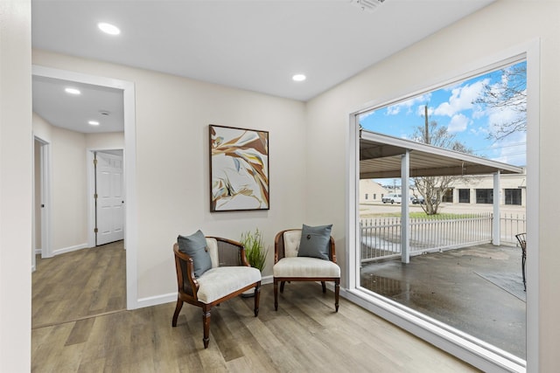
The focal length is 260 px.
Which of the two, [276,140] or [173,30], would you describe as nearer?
[173,30]

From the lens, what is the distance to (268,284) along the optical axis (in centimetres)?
358

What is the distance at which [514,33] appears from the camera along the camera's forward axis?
5.72ft

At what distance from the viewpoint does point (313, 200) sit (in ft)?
12.3

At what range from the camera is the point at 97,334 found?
7.65 feet

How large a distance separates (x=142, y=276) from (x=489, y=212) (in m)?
3.42

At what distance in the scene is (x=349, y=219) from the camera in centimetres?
313

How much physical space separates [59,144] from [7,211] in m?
5.60

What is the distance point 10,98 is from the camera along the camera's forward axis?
86 centimetres

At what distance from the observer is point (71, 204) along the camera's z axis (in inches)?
209

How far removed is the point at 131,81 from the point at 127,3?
1063mm

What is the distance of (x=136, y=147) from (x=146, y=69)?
87 centimetres

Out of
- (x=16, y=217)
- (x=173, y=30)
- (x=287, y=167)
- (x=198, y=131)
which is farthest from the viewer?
(x=287, y=167)

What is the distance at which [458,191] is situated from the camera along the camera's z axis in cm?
243

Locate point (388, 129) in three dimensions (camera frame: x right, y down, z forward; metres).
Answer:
(1.29, -0.67, 3.10)

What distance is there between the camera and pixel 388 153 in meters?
3.54

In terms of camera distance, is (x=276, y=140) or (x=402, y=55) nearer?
(x=402, y=55)

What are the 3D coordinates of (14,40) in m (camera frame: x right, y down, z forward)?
(-0.89, -0.49, 0.88)

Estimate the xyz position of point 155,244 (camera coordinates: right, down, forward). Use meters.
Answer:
(-1.39, 0.64, 2.92)

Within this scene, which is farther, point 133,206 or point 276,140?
point 276,140

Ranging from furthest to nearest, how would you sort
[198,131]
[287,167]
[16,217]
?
[287,167], [198,131], [16,217]

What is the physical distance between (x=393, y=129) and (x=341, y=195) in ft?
3.18

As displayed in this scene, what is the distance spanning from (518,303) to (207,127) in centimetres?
380
